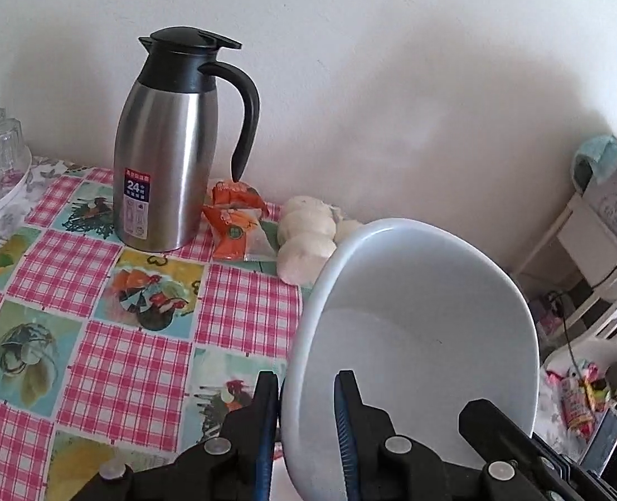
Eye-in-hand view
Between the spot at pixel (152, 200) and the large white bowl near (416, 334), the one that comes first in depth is the large white bowl near (416, 334).
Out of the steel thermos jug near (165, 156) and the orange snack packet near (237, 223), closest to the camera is the steel thermos jug.
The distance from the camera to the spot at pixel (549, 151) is 57.1 cm.
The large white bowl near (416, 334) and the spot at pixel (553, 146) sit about 66.8 cm from each other.
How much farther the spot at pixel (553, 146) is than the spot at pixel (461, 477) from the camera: 49.9 cm.
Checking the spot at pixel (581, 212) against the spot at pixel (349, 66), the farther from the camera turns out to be the spot at pixel (581, 212).
